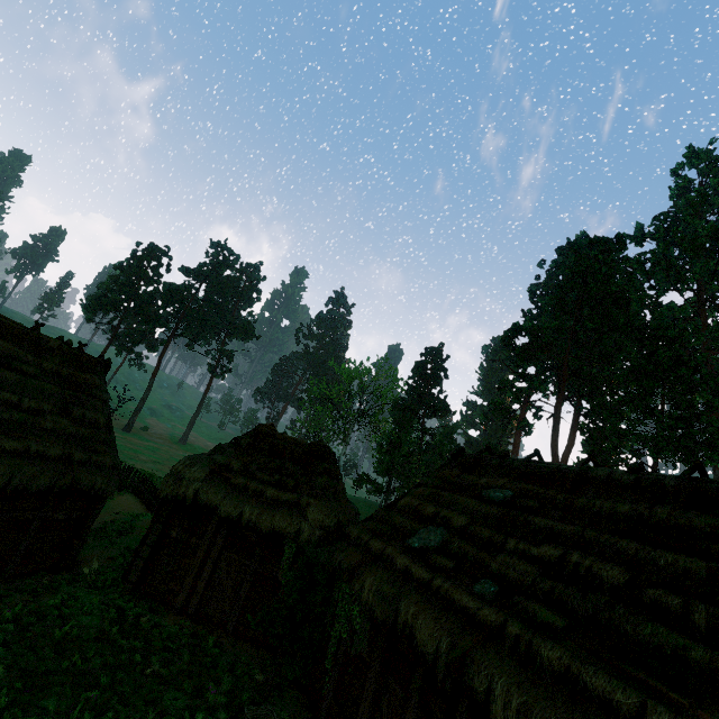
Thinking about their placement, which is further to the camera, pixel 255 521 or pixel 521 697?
pixel 255 521

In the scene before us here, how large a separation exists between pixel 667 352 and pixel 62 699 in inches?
1542

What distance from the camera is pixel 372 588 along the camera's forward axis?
8.55 m

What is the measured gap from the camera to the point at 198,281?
66.4m

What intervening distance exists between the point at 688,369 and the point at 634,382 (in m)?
4.60

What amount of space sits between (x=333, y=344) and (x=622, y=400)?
55495mm

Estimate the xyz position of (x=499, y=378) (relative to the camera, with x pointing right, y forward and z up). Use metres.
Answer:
(28.50, 73.25, -3.78)

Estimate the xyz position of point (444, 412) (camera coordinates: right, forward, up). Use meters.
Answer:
(10.85, 45.97, -6.82)

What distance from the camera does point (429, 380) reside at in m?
51.4

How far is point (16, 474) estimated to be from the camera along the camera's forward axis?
11016 millimetres

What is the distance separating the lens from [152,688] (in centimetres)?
788

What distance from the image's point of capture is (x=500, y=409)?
35844mm

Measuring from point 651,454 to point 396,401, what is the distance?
26.9 meters

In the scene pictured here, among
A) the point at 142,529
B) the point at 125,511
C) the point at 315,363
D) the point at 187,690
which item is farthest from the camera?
the point at 315,363

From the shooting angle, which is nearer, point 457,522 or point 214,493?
point 457,522

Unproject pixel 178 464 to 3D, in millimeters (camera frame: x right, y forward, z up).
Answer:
(-6545, 12969, -3789)

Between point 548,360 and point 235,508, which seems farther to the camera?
point 548,360

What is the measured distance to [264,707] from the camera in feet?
26.1

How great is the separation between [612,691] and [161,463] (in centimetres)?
4321

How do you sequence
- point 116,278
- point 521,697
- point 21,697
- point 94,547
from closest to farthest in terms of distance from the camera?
1. point 521,697
2. point 21,697
3. point 94,547
4. point 116,278

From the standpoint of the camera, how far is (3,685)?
7324mm

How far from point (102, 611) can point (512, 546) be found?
11486 mm

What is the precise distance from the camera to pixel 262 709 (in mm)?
7902
